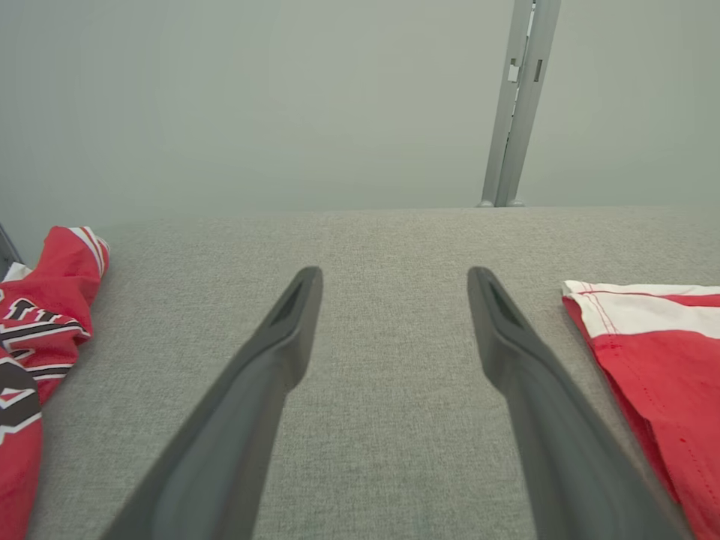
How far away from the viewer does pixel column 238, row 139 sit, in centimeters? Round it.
About 65 centimeters
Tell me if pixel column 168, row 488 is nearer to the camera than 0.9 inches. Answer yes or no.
No
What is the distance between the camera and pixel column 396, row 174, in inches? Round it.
About 27 inches
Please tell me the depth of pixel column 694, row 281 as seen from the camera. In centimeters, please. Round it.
About 29 centimeters
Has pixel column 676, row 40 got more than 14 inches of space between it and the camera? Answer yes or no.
Yes
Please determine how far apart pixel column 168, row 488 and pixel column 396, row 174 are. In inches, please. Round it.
About 27 inches
